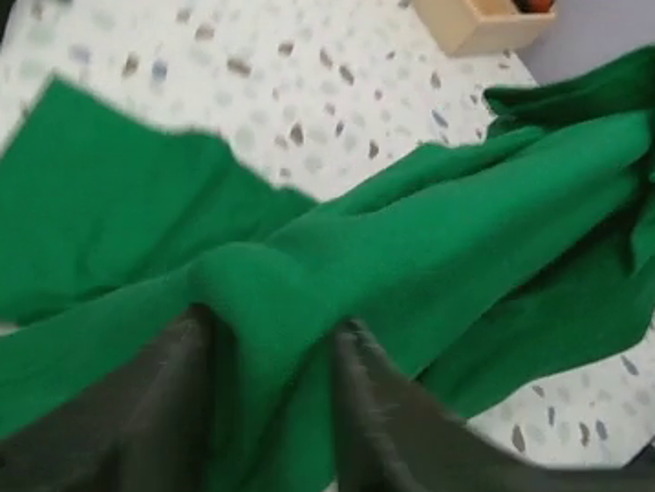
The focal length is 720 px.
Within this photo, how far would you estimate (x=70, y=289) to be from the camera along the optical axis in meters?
0.380

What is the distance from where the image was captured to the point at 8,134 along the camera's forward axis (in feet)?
1.355

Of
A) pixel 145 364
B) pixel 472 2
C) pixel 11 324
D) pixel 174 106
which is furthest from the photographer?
pixel 472 2

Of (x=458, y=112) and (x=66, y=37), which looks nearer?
(x=66, y=37)

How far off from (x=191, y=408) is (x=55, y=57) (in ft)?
1.354

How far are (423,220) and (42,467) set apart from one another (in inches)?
5.69

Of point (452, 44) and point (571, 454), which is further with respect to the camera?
point (452, 44)

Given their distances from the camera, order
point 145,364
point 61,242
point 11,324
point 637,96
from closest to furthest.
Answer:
point 145,364, point 637,96, point 11,324, point 61,242

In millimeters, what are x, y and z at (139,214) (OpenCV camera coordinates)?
(-114, -19, 429)

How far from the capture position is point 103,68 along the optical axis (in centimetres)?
47.6

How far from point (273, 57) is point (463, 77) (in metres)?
0.238

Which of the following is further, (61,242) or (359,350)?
(61,242)

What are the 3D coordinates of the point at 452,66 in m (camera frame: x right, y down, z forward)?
(0.129, -0.185, 0.728)

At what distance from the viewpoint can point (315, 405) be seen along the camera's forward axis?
0.536 feet

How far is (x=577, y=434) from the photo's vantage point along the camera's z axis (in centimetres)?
55.2

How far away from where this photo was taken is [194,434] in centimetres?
11.2

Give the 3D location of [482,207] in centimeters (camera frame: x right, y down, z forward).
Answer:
(4.7, -1.2, 21.7)

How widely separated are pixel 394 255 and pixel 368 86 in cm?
46.7

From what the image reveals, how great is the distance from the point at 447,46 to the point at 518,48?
0.132 m

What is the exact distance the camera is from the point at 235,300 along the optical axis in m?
0.149

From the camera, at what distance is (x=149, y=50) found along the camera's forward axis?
0.509m

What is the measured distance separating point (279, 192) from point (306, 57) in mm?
168

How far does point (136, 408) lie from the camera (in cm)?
9.0
